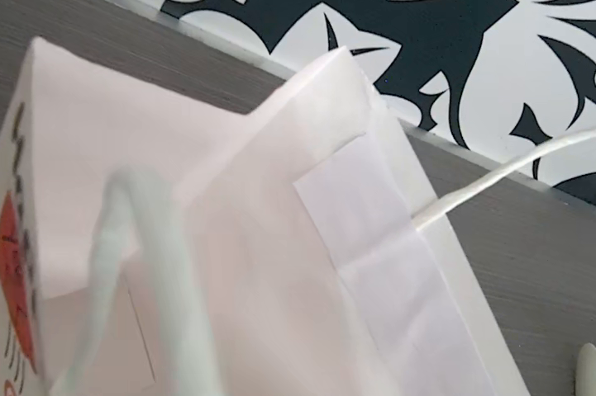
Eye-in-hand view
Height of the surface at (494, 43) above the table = 12 centimeters
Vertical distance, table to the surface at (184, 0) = 0 centimeters
